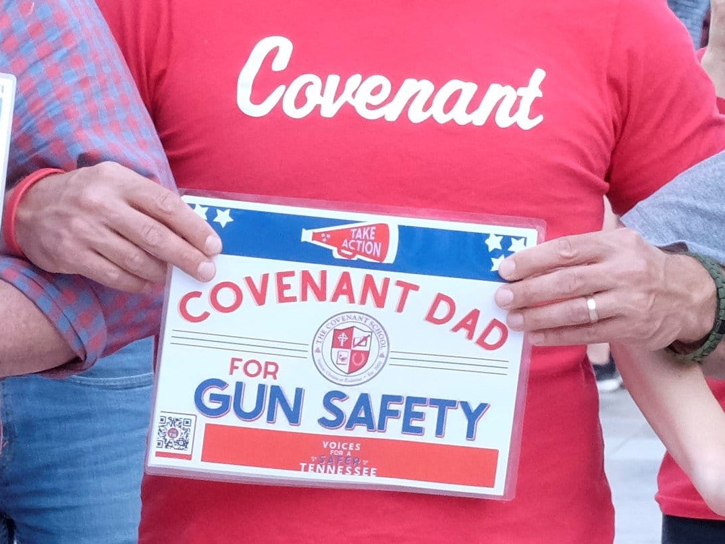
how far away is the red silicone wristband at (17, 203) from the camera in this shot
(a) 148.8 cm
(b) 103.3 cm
a
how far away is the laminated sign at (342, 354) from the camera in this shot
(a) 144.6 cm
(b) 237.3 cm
a
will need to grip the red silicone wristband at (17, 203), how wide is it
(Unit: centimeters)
1.1 cm
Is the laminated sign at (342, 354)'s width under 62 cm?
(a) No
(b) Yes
b
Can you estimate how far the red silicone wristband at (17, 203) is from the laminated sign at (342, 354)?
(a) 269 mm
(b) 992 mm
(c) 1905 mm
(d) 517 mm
a
